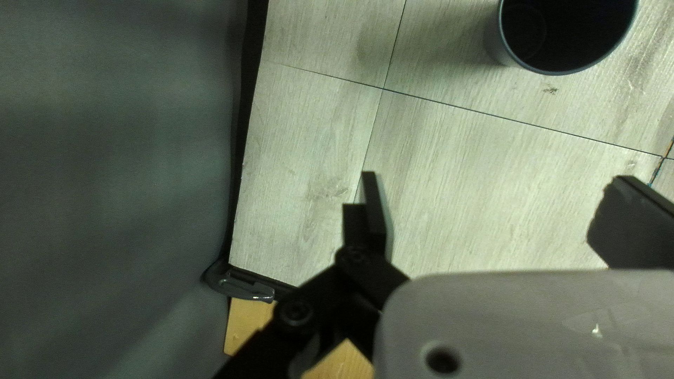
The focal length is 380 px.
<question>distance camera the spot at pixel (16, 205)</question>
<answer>10.6 inches</answer>
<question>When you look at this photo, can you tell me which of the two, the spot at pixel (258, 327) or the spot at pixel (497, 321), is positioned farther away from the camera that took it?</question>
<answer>the spot at pixel (258, 327)</answer>
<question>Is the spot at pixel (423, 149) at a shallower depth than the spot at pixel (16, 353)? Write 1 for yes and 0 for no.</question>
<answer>0</answer>
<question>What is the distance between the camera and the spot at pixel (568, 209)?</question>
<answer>17.0 inches</answer>
